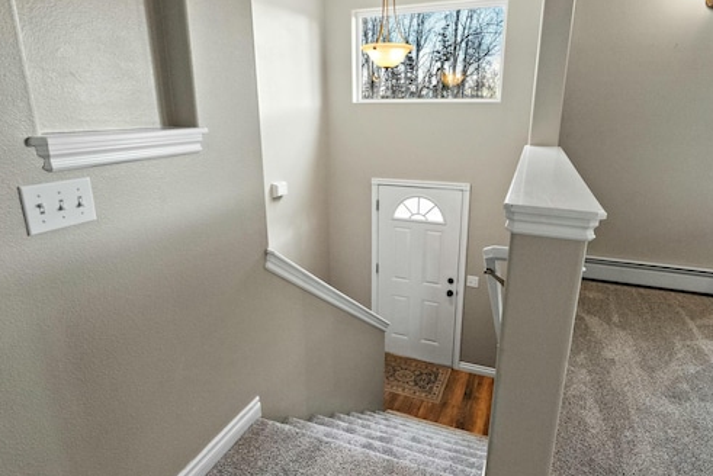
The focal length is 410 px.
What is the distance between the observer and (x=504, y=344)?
117 centimetres

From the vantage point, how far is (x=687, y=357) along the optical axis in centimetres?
215

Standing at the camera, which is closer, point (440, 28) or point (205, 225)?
point (205, 225)

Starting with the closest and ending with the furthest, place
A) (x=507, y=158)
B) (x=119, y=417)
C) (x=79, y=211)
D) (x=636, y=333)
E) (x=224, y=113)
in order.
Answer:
(x=79, y=211) → (x=119, y=417) → (x=224, y=113) → (x=636, y=333) → (x=507, y=158)

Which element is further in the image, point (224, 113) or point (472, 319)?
point (472, 319)

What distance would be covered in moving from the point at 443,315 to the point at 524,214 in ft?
12.3

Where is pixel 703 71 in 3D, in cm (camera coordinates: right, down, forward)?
(228, -109, 259)

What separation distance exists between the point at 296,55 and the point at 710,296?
12.4 ft

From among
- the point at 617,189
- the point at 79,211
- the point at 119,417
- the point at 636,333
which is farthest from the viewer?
the point at 617,189

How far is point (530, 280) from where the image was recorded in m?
1.10

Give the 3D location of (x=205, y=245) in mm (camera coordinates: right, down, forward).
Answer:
(-563, 28, 1579)

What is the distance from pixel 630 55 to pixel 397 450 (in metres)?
2.92

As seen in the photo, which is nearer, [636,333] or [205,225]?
[205,225]

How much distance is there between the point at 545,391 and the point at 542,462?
248 mm

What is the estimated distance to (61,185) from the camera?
108 centimetres

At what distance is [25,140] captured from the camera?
1002 mm

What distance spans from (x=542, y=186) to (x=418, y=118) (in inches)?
119

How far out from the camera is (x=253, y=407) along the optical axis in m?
1.93

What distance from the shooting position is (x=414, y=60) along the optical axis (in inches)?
162

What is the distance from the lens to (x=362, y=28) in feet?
13.6

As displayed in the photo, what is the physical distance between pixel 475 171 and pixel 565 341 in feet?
10.2

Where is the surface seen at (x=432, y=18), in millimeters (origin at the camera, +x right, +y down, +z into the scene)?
(744, -2152, 3950)

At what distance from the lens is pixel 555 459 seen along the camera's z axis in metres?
1.59
